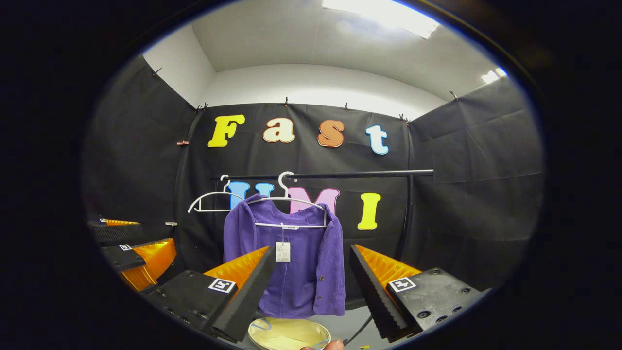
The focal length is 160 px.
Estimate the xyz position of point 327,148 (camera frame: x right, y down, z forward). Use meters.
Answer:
(0.112, -0.245, 1.087)

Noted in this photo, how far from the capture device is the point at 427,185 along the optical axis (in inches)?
37.13

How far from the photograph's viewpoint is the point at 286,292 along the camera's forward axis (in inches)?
18.66

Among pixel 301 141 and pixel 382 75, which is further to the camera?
pixel 382 75

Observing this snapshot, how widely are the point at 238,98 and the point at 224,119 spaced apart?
44.7cm

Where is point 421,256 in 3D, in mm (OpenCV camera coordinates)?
(831, 673, 824)

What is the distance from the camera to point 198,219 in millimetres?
846

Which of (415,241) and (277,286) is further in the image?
(415,241)

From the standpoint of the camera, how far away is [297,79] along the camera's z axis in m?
1.399

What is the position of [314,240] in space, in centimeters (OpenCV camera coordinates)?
(0.7, 25.2, 51.9)

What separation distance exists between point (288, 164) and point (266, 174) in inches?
6.72

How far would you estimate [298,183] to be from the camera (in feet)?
3.342

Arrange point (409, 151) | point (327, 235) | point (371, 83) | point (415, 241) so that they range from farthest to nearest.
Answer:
point (371, 83)
point (409, 151)
point (415, 241)
point (327, 235)

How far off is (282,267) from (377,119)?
1377mm

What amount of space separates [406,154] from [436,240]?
0.842 meters

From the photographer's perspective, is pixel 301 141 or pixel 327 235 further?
pixel 301 141

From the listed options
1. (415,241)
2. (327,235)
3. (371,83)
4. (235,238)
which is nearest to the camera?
(235,238)

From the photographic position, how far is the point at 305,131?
1.097m

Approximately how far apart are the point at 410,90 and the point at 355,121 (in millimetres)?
1570

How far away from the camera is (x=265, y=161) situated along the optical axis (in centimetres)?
102.4

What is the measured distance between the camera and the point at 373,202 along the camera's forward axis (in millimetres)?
1055

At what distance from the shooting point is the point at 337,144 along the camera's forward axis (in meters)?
1.099

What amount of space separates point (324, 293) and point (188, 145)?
1.348 m
